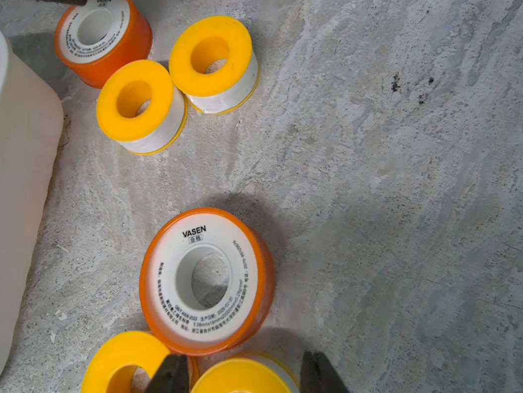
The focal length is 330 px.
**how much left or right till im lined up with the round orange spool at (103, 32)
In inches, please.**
4.3 in left

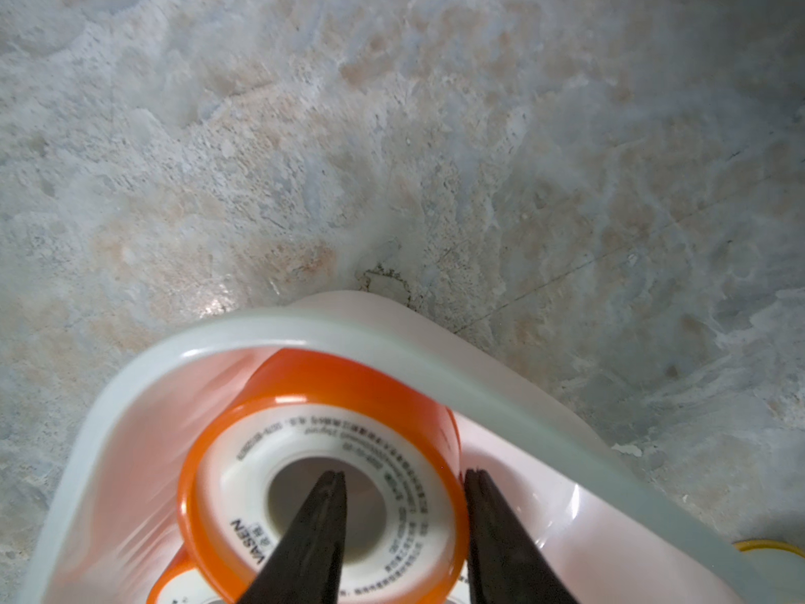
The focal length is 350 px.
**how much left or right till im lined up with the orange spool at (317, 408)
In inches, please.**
0.7 in left

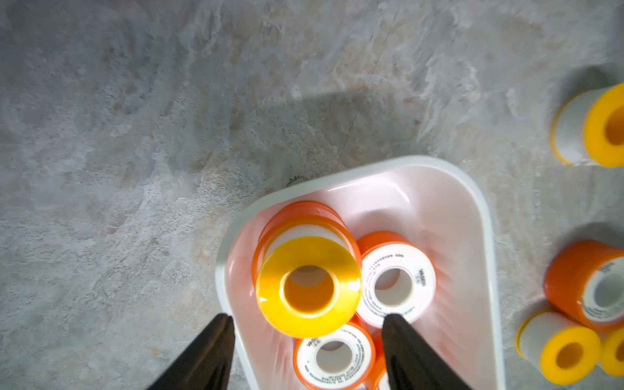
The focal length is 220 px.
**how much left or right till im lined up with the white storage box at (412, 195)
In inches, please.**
3.5 in right

